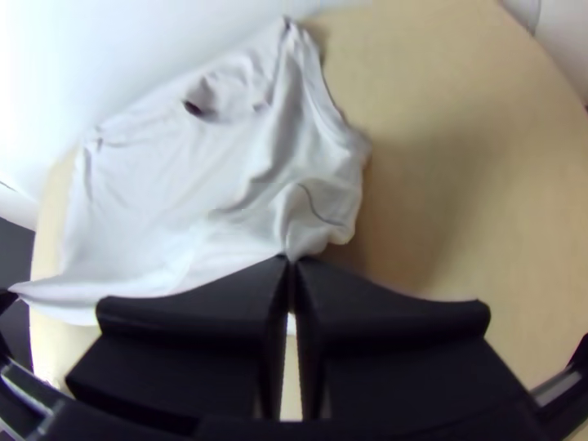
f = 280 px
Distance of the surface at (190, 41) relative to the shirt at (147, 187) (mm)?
278
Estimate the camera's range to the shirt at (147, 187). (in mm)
385
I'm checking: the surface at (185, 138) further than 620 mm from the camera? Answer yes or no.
no
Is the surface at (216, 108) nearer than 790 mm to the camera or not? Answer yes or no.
yes
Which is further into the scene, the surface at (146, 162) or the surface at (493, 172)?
surface at (146, 162)
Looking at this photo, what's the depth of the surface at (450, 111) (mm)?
243
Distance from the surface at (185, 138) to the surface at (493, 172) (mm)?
396
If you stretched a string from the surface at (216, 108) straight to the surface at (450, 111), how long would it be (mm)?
312
